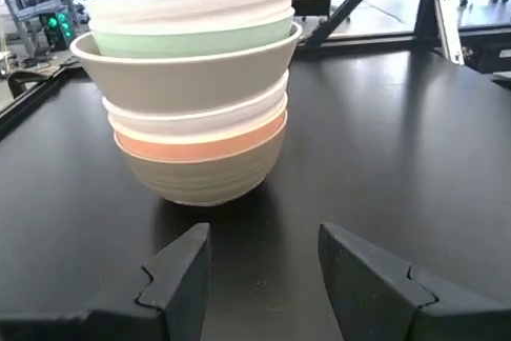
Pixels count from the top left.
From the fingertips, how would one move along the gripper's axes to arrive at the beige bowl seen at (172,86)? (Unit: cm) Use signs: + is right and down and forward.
(-4.9, -3.9, 12.0)
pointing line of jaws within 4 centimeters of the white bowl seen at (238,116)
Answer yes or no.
Yes.
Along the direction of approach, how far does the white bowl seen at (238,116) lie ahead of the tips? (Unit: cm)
13.8
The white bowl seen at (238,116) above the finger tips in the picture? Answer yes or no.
Yes.
